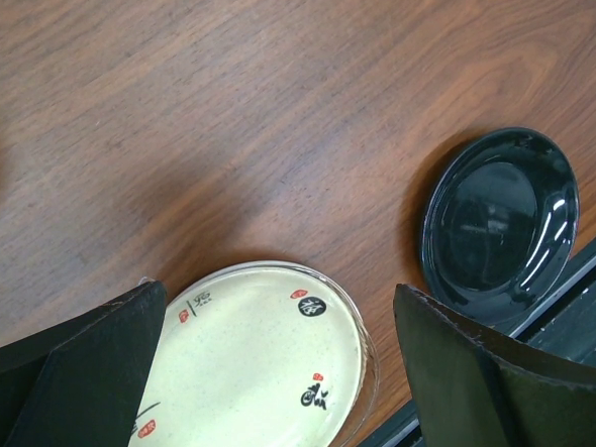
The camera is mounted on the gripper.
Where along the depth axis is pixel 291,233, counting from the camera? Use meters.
Around 0.257 m

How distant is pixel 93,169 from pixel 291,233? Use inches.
Around 4.8 in

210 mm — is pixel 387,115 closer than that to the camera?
No

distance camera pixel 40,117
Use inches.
Around 7.9 in

